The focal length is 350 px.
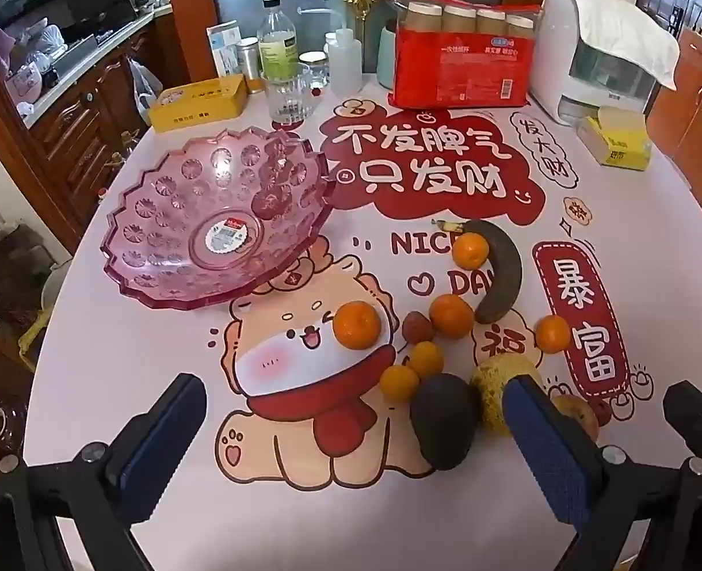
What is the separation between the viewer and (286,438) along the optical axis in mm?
292

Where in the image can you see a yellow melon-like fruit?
[496,388]

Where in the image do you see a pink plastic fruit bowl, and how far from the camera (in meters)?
(214, 221), 0.429 meters

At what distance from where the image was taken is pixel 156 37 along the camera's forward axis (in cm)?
149.3

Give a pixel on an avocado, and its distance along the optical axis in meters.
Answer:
(445, 420), 0.252 meters

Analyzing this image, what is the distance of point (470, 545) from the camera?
0.23 m

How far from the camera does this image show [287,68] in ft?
1.85

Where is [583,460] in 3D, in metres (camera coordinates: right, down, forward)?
(0.053, 0.041, 0.061)

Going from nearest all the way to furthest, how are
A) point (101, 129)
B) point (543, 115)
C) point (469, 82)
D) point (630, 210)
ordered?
point (630, 210) → point (469, 82) → point (543, 115) → point (101, 129)

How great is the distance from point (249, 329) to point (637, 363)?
0.45 metres

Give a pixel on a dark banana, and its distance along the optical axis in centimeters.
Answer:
[496, 270], 36.0 centimeters

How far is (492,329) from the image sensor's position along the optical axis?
34.5cm

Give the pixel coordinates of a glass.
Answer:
[289,98]

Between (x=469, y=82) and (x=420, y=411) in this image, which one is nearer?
(x=420, y=411)

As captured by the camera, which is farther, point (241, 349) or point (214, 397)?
point (241, 349)

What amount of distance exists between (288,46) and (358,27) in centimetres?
17.6

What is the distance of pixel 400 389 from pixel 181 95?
0.64 metres

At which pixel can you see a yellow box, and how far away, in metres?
(197, 103), 0.537 metres

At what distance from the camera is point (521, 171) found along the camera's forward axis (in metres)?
0.48

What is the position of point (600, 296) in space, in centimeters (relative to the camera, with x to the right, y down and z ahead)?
(31.0, 1.6, 36.1)

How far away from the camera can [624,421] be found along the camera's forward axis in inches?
10.93

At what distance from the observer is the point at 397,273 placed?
38.4cm

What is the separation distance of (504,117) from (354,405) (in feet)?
1.89
